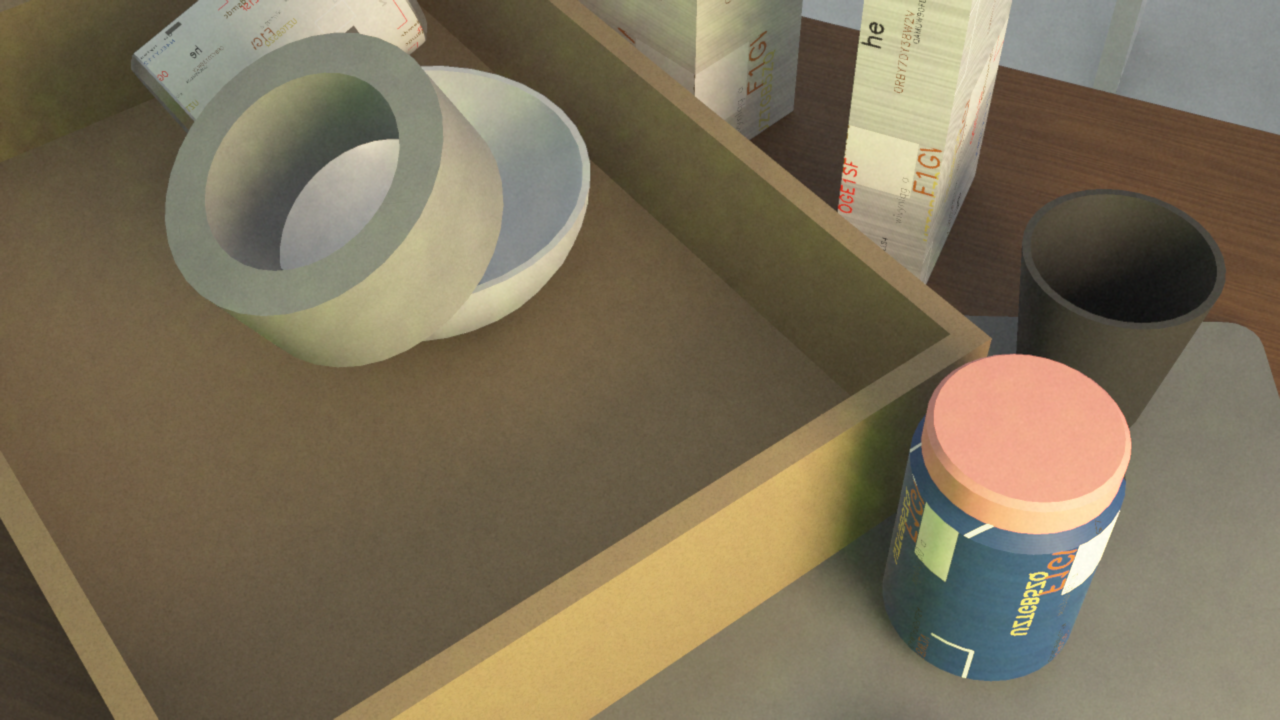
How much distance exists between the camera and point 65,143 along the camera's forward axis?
69.3 cm

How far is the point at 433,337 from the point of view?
57.7 cm

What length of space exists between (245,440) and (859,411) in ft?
0.791

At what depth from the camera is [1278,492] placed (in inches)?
22.02

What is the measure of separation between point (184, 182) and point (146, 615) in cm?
15.3

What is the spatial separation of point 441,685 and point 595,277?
0.246 meters

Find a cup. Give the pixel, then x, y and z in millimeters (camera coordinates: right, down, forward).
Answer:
(1117, 280), at (186, -31, 580)

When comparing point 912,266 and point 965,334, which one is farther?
point 912,266

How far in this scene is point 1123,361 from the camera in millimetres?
530

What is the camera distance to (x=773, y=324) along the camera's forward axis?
2.010 feet

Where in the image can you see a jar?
[1004, 515]

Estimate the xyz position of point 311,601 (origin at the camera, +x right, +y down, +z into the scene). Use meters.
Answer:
(-0.116, 0.086, 0.528)

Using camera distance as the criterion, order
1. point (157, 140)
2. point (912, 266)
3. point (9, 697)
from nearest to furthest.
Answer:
point (9, 697)
point (912, 266)
point (157, 140)

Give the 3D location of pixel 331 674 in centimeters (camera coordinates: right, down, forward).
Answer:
(-10.5, 10.7, 50.9)

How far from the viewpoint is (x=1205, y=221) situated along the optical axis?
0.660 m

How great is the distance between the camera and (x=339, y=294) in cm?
48.5

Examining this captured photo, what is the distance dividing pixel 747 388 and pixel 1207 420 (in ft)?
0.590

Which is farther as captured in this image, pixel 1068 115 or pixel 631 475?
pixel 1068 115

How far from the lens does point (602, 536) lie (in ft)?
1.789
